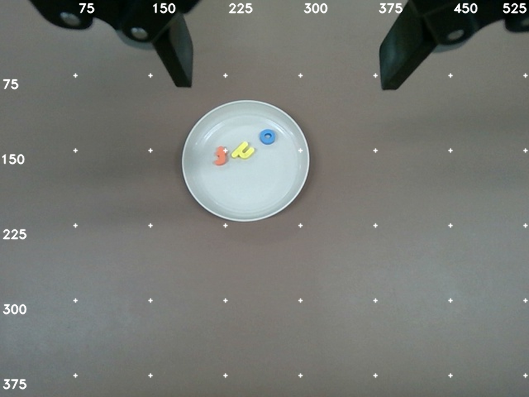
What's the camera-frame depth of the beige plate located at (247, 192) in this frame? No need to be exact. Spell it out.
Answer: Five hundred seven millimetres.
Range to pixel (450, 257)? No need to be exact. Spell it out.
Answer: Four hundred eighty millimetres.
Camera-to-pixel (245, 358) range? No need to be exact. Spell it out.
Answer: Four hundred fifty-eight millimetres.
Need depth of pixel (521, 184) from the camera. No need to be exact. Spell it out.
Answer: Five hundred two millimetres.
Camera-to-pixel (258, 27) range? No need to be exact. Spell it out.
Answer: Five hundred seventy-three millimetres.
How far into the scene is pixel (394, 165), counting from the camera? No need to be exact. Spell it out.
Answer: Five hundred thirteen millimetres.
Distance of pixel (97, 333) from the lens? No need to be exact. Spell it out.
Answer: Four hundred seventy millimetres.
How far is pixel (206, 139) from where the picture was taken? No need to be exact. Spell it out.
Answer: Five hundred twenty-two millimetres.
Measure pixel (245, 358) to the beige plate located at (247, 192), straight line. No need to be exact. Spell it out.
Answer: Two hundred forty-four millimetres.
